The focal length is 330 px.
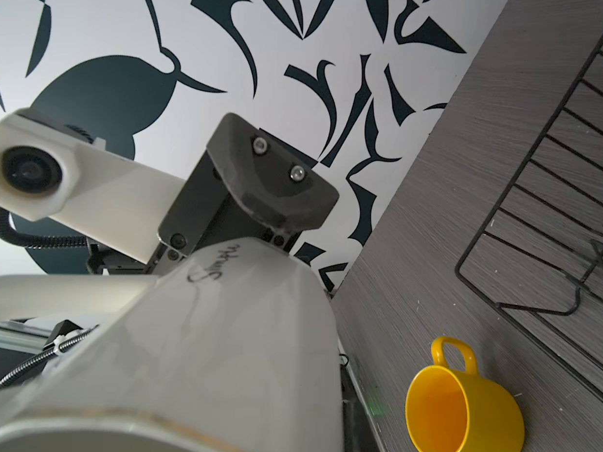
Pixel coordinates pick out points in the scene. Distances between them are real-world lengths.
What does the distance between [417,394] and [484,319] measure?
0.419 ft

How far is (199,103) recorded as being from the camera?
57.2cm

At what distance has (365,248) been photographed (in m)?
0.66

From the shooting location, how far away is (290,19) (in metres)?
0.54

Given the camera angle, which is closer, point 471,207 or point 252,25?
point 471,207

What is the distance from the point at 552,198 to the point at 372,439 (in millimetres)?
411

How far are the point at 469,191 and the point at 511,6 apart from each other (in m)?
0.33

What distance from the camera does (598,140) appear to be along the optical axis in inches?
13.39

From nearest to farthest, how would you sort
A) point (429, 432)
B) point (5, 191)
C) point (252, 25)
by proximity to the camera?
point (5, 191) → point (429, 432) → point (252, 25)

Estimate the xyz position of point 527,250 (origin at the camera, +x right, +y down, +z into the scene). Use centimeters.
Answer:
(26.7, 2.7, 35.8)

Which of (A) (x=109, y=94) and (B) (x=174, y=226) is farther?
(A) (x=109, y=94)

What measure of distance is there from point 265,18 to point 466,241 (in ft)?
1.48

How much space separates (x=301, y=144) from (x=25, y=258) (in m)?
0.52

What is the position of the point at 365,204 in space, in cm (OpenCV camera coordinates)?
(13.9, -4.3, 69.2)

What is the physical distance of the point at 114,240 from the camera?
0.599 ft

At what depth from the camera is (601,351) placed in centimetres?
26.8

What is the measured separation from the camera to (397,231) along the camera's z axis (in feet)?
1.94

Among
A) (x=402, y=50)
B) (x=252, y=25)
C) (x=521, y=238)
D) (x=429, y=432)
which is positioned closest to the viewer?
(x=429, y=432)

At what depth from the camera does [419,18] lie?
22.34 inches

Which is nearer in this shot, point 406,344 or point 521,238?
point 521,238

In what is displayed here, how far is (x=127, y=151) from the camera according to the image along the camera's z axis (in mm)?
584

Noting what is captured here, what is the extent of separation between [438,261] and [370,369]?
0.672 feet

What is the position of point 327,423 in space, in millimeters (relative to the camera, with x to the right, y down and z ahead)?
(6, 39, 69)
